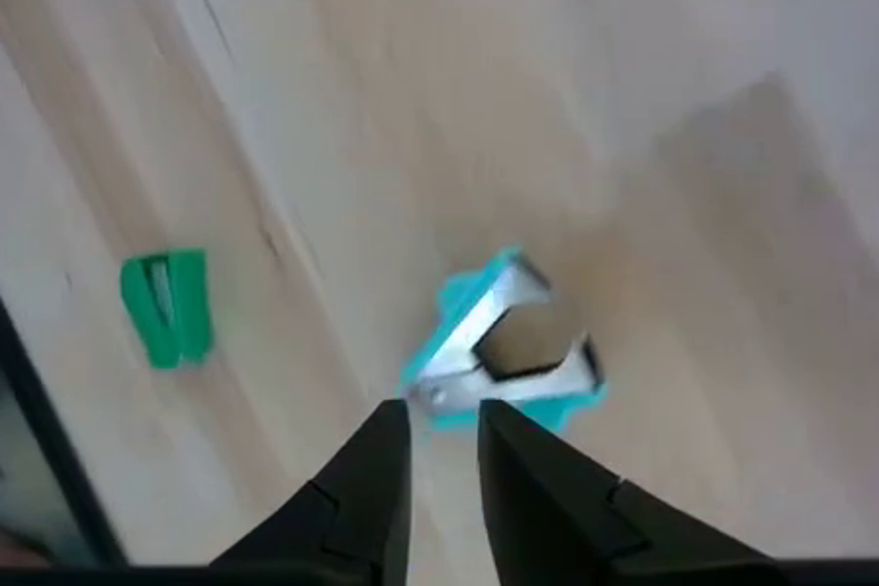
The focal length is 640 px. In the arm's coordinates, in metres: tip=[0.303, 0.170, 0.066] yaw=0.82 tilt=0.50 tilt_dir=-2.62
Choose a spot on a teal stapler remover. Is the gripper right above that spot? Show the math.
Teal stapler remover: at (455, 390)
Spot straight below the gripper: (558, 347)
Error right in the image ≈ -0.026 m
Error up in the image ≈ -0.013 m
Image right, in the arm's axes = (cos(yaw), sin(yaw)) = (cos(0.82), sin(0.82)) = (0.682, 0.731)
Image up, in the arm's axes = (-sin(yaw), cos(yaw)) = (-0.731, 0.682)
Move = error right * image right + error up * image up = -0.026 * (0.682, 0.731) + (-0.013) * (-0.731, 0.682) = (-0.008, -0.028) m
New position = tip + move = (0.303, 0.170) + (-0.008, -0.028) = (0.295, 0.142) m
Distance to move = sqrt((-0.008)^2 + (-0.028)^2) = 0.029 m
Lined up (within 0.02 m)? 0.029 >= 0.02, so no
